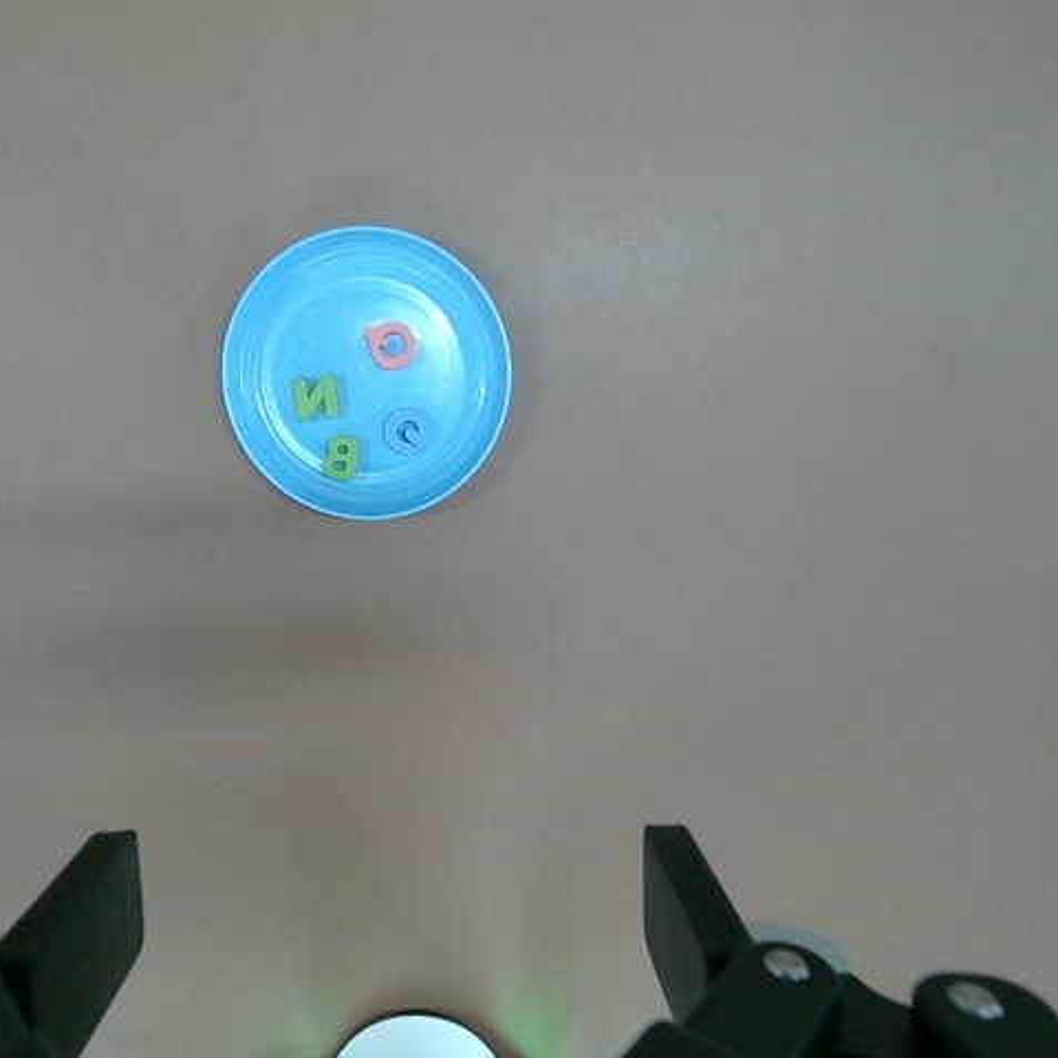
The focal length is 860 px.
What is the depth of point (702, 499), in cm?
62.1
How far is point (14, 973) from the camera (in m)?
0.112
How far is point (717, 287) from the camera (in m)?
0.593
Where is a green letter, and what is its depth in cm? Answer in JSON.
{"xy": [327, 395], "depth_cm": 60.2}
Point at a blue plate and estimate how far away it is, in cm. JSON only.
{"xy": [366, 358], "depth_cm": 60.1}
